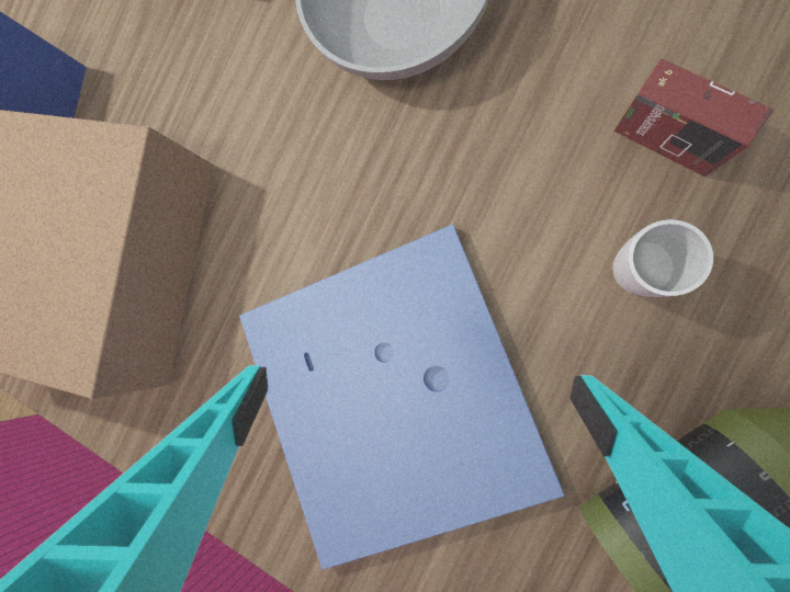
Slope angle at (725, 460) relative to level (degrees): 44
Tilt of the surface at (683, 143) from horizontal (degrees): 90
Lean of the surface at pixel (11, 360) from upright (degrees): 90
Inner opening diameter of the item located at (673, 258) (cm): 4.0
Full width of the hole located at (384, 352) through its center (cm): 1.5
